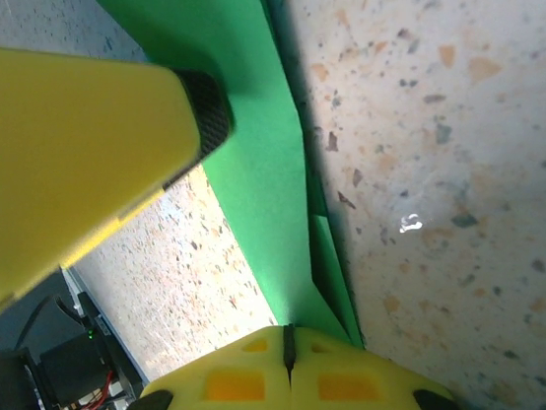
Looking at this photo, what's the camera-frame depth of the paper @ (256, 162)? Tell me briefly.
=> The depth is 8.0 cm.
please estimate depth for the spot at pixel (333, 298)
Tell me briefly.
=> The camera is 7.7 cm from the spot at pixel (333, 298).
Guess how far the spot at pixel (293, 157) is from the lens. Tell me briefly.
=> 7.1 cm, roughly.
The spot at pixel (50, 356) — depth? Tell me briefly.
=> Its depth is about 40.9 cm.
